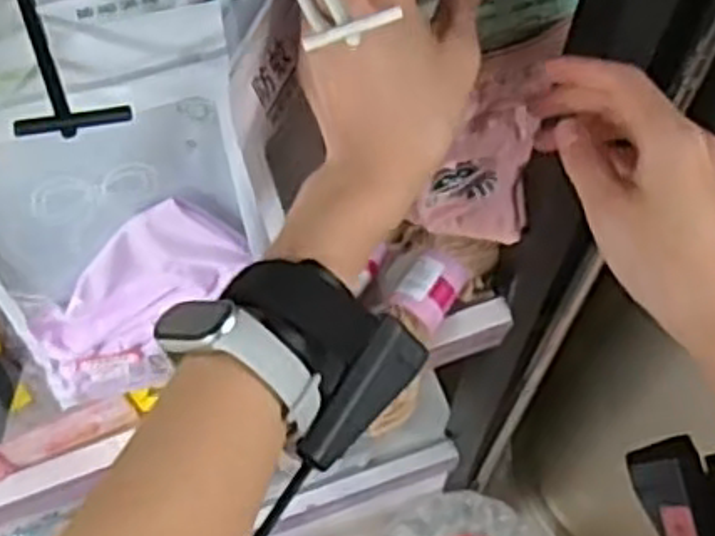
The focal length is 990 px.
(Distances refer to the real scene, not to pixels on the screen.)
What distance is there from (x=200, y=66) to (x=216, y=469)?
0.594 ft

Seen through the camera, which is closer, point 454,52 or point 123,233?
point 454,52

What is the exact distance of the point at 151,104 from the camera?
16.91 inches

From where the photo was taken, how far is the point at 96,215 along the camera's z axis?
478 millimetres

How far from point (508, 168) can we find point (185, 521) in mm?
347

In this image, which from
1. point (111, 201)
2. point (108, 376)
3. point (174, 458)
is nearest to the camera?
point (174, 458)

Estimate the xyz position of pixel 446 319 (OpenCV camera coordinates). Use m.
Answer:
(0.063, 0.036, 0.709)

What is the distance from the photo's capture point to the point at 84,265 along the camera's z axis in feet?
1.668

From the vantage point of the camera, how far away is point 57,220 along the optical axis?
0.474 metres

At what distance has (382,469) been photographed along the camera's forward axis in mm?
1022

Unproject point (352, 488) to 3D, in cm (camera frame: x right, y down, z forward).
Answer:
(-0.5, 22.4, 100.7)

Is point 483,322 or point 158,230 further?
point 483,322

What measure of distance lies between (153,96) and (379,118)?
0.103m

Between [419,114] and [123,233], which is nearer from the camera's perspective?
[419,114]

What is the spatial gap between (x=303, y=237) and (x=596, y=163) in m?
0.132

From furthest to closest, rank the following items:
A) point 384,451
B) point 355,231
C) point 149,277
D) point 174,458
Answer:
point 384,451, point 149,277, point 355,231, point 174,458

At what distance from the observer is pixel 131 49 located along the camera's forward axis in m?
0.403

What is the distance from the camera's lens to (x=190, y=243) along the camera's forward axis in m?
0.516

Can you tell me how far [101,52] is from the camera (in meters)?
0.399

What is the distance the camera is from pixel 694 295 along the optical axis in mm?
395

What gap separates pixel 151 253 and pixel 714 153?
275 mm

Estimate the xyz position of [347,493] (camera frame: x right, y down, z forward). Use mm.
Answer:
(-10, 231, 1015)

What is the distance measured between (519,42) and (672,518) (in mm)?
248
